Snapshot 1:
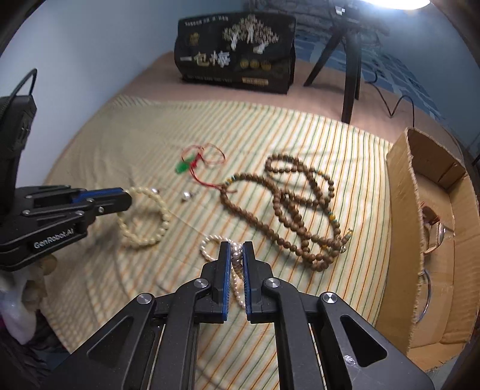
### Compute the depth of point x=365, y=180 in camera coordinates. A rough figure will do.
7 inches.

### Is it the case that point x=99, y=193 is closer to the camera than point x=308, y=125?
Yes.

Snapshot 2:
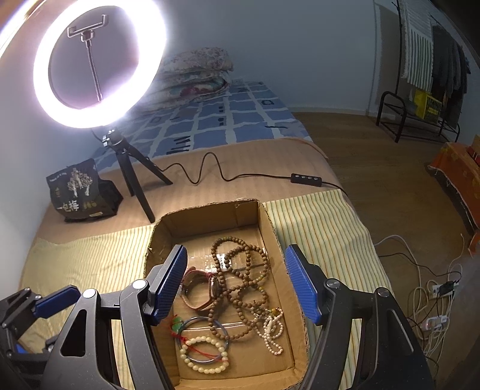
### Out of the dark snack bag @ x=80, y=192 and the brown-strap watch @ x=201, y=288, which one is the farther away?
The dark snack bag.

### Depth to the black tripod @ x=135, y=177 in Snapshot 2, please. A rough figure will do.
13 inches.

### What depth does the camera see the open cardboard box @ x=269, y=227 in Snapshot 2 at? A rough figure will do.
10 inches.

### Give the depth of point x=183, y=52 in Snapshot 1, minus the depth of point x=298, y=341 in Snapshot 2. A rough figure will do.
5 inches.

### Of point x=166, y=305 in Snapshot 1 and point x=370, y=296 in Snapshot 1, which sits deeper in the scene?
Point x=370, y=296 in Snapshot 1.

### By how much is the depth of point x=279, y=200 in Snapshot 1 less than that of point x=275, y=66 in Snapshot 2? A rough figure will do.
40 inches.

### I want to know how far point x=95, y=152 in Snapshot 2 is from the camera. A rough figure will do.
29 inches.

